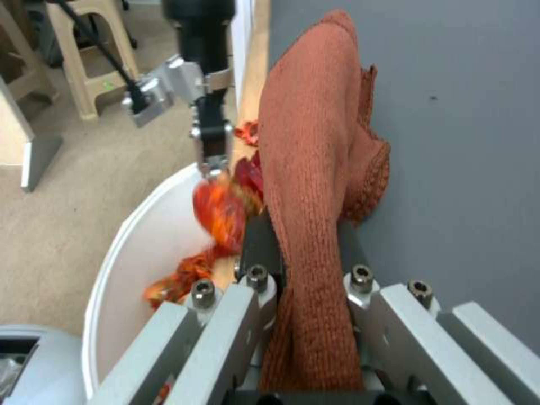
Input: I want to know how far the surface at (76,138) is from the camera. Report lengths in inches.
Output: Roughly 54.0 inches from the viewpoint.
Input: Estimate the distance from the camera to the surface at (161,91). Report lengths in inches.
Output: The depth is 10.3 inches.
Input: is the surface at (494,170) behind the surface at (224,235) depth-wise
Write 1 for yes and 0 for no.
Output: 0
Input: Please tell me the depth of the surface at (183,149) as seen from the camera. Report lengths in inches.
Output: The depth is 54.0 inches.
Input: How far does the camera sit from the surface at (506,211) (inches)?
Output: It's 7.4 inches away.
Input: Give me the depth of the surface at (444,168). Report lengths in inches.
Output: I'd say 8.4 inches.
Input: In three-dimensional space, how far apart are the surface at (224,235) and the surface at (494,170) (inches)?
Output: My estimate is 9.3 inches.
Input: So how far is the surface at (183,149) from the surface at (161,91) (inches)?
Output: It comes to 45.9 inches.
